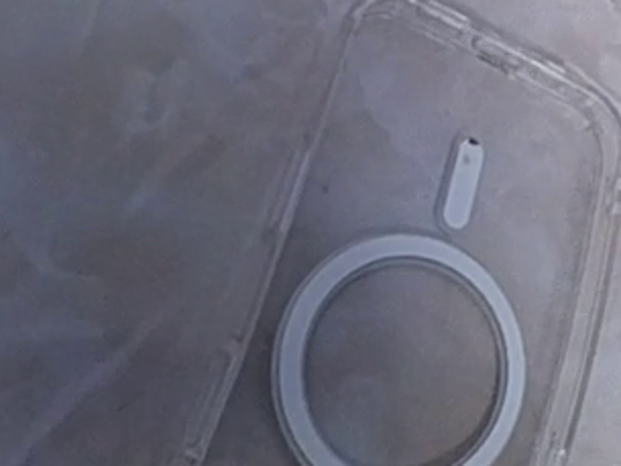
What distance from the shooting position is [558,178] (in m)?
0.16

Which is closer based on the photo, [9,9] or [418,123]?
[9,9]

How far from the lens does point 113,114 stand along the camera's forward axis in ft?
0.45

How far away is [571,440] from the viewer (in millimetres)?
152

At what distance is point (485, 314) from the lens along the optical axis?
151 millimetres

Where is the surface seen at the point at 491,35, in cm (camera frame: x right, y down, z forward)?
(4.5, -4.7, 16.6)

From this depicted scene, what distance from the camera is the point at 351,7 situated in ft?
0.51

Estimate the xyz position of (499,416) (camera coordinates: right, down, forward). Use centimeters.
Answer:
(4.1, 3.9, 14.8)

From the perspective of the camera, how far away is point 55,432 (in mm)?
122

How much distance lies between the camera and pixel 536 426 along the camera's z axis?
0.15 metres

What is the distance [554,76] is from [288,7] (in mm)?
69

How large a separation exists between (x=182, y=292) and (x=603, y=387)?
9.9 cm

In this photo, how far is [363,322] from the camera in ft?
0.47

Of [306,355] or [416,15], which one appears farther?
[416,15]

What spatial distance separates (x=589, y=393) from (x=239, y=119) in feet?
0.33

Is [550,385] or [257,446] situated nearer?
[257,446]

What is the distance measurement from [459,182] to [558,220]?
0.03 meters

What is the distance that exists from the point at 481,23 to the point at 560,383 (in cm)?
8.6

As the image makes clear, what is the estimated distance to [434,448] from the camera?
142 millimetres

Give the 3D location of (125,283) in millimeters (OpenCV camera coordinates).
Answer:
(-34, 10, 131)

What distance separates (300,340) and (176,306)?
25 millimetres
